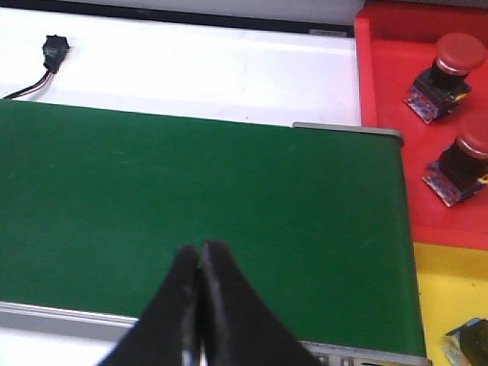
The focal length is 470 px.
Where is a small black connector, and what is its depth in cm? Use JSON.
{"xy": [56, 47], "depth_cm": 47.1}
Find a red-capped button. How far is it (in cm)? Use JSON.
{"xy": [462, 52], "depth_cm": 37.4}
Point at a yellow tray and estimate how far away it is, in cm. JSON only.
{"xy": [462, 282], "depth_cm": 34.7}
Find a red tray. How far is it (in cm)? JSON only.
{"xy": [398, 33], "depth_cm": 47.7}
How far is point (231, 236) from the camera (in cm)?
30.1
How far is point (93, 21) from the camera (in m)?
0.509
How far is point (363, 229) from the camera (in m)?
0.302
